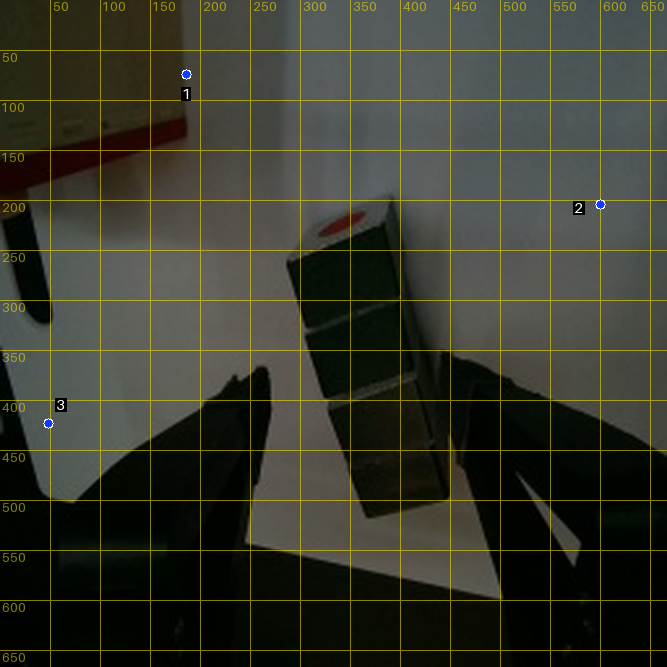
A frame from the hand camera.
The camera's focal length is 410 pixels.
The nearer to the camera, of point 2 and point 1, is point 2.
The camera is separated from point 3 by 23.7cm.
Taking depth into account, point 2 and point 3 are 28.5cm apart.
